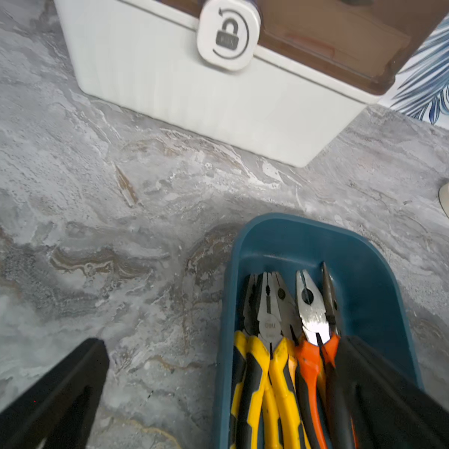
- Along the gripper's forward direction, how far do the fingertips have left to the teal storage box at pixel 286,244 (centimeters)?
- 15.8 cm ahead.
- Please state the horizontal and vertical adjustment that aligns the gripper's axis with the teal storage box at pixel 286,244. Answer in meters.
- It's 0.067 m right and 0.060 m down in the gripper's frame.
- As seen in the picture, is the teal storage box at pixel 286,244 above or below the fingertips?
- The teal storage box at pixel 286,244 appears above the fingertips in the picture.
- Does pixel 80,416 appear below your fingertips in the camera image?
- Yes.
